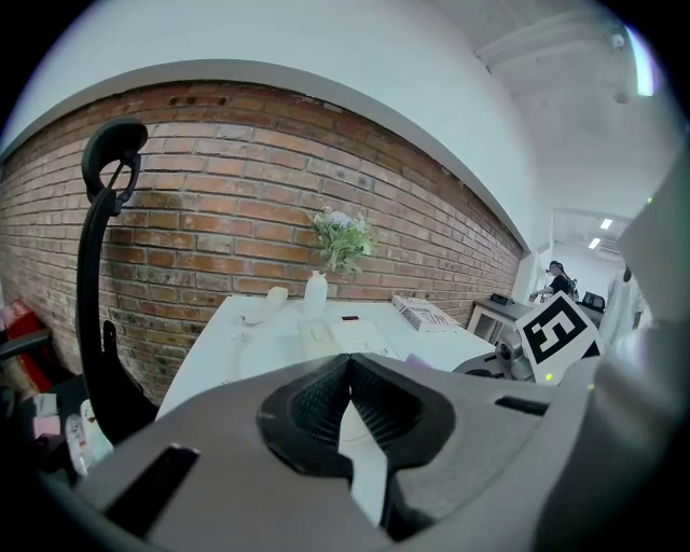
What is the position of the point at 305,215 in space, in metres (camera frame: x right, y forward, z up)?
(-0.129, 0.496, 0.191)

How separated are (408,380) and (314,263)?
1.664ft

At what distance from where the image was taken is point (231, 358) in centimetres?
22.7

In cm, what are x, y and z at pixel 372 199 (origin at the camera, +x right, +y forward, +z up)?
(9.9, 57.3, 28.0)

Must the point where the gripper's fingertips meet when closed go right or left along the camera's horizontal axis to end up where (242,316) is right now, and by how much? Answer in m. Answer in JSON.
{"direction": "left", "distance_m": 0.226}

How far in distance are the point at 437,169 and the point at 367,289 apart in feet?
2.239

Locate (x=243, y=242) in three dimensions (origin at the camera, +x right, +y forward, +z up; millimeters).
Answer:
(-312, 442, 99)

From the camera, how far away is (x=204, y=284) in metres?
0.418

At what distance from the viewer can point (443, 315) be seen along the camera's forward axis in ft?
1.805

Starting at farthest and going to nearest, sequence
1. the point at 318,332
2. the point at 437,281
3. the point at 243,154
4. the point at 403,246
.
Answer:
the point at 437,281 → the point at 403,246 → the point at 243,154 → the point at 318,332

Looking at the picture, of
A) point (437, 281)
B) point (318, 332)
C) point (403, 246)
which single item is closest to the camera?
point (318, 332)

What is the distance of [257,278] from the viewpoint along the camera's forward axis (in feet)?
1.584

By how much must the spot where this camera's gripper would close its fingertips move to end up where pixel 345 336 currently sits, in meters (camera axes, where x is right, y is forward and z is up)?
(-0.009, 0.169, -0.058)

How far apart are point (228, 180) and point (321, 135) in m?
0.334

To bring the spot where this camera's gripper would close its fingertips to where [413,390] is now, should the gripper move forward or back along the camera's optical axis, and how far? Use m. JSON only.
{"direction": "back", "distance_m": 0.053}

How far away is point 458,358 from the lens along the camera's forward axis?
35.0 cm

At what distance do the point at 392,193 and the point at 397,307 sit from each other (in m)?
0.466

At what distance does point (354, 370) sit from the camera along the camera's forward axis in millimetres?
99

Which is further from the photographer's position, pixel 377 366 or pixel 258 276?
pixel 258 276

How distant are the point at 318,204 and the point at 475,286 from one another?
1262 mm

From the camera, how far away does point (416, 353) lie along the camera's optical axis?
1.192 feet

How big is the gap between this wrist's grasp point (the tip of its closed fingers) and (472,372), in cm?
15.6

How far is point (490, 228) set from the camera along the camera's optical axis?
0.991 m

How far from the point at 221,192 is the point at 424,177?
79.6 cm

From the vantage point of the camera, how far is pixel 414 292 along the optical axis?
0.774 metres

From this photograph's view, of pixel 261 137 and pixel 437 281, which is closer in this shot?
pixel 261 137

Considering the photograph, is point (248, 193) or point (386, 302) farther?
point (386, 302)
